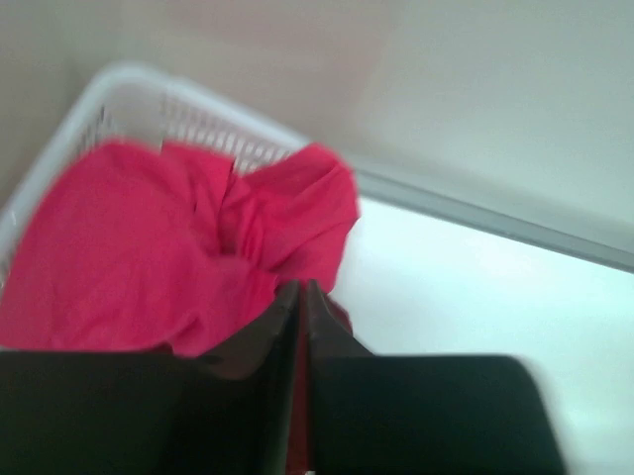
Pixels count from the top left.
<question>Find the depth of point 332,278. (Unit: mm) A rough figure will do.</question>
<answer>approx. 361 millimetres</answer>
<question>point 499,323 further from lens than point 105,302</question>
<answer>yes</answer>
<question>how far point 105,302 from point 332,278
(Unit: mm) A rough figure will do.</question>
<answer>approx. 192 millimetres</answer>
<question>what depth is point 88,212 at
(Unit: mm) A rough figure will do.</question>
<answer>approx. 323 millimetres</answer>
